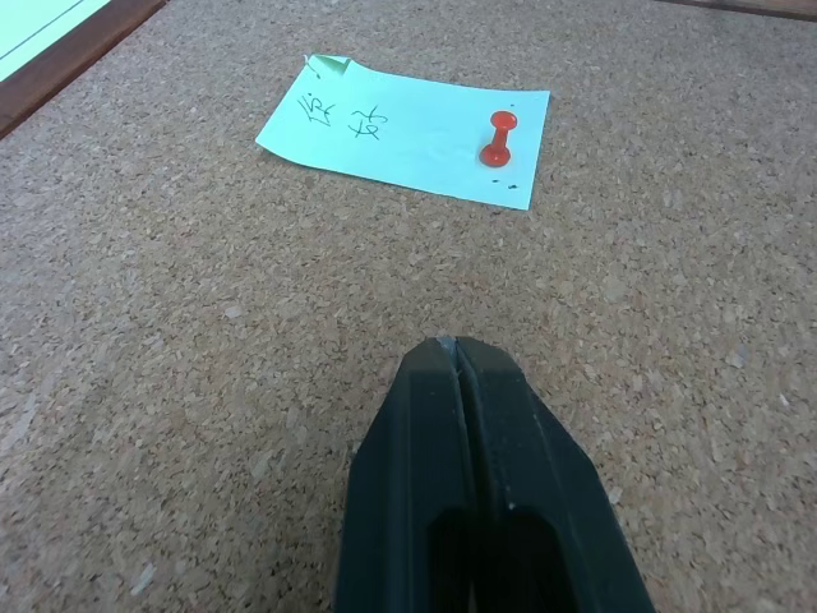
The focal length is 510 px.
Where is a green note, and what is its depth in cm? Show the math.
Pixel: (405, 128)
Opposite edges: (279, 103), (539, 151)
Apparent span = sqrt((539 - 279)^2 + (151 - 103)^2) = 264 px
True span: about 8.0 cm
Depth = focal length * true span / apparent span = 510 * 8.0 / 264 = 15.5 cm
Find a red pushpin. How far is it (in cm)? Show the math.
Pixel: (497, 136)
Opposite edges: (493, 166), (503, 112)
Apparent span = sqrt((503 - 493)^2 + (166 - 112)^2) = 55 px
True span: about 1.4 cm
Depth = focal length * true span / apparent span = 510 * 1.4 / 55 = 13.0 cm
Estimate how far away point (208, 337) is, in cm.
11.0
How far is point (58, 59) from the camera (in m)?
0.17
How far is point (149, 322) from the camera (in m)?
0.11
